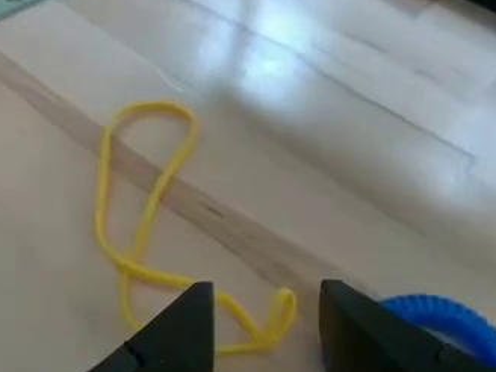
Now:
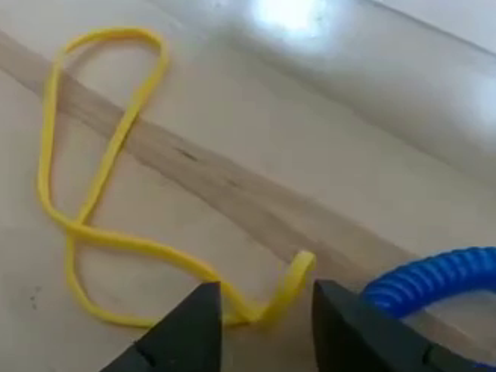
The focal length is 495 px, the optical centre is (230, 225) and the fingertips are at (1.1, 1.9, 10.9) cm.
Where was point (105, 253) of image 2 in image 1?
[151, 287]
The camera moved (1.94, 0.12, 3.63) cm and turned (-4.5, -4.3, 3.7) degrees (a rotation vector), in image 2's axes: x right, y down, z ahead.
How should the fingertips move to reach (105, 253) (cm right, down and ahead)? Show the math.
In image 1: (151, 287)
Lens distortion: small
Without the rotation = (151, 287) rotated by (4.5, 4.3, -3.7) degrees = (192, 251)
Shift in x = 192 - 105 = 87 px
Pixels from centre = 192 - 230 = -38 px
Depth = (focal length * move right - pixels from centre * move ahead) / shift = (495 * 1.94 - (-38) * 3.63) / 87 = (960.3 - (-137.94)) / 87 = 1098.24 / 87 = 12.6 cm
Right of the camera = (x - centre x) * depth / focal length = (105 - 230) * 12.6 / 495 = -3.2 cm
Down from the camera = (y - centre y) * depth / focal length = (253 - 225) * 12.6 / 495 = 0.7 cm
Offset = (right, down, depth) - fingertips = (-3.2, 0.7, 12.6) - (1.1, 1.9, 10.9) = (-4.3, -1.2, 1.7) cm
Between the fingers? no
